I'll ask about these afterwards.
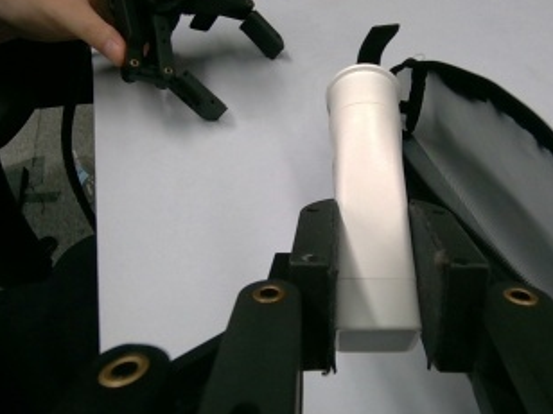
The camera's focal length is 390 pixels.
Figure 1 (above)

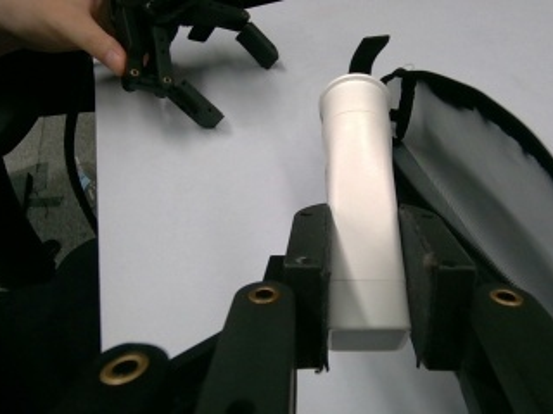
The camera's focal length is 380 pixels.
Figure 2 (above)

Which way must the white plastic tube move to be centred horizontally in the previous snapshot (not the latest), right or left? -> left
